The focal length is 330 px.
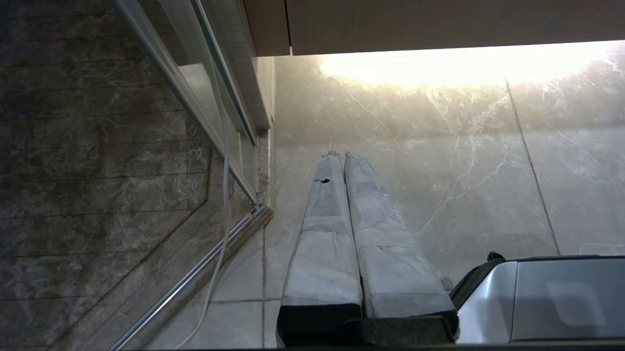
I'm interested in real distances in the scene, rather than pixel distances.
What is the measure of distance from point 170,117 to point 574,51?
1026 mm

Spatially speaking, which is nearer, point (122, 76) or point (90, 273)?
point (90, 273)

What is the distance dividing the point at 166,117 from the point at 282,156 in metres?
0.29

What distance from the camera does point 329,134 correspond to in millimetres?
758

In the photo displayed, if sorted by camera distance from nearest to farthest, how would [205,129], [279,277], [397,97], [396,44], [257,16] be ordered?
[205,129], [257,16], [396,44], [279,277], [397,97]

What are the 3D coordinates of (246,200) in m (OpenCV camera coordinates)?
(-0.131, 0.051, 0.646)

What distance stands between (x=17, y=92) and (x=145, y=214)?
1.625 ft

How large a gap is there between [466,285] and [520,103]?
57.9cm

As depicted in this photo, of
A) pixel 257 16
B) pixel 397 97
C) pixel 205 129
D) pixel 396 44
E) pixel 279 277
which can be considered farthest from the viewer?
pixel 397 97

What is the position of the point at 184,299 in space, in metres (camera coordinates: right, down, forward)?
(-0.241, 0.233, 0.599)

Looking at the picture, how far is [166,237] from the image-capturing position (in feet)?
2.10

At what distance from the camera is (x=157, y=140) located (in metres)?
0.73

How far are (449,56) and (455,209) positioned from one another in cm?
41.2

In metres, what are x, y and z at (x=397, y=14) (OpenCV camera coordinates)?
(0.133, -0.251, 0.504)

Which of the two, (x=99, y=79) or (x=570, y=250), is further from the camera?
(x=99, y=79)

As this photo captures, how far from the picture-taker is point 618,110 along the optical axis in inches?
29.75

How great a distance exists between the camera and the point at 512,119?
757 millimetres

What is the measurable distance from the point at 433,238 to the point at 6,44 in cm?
116.7

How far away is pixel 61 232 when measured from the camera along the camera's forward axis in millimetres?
650

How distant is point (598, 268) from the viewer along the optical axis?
0.40 metres

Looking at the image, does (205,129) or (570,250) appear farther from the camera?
(570,250)

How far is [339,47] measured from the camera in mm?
565

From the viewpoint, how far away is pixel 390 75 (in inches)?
32.03
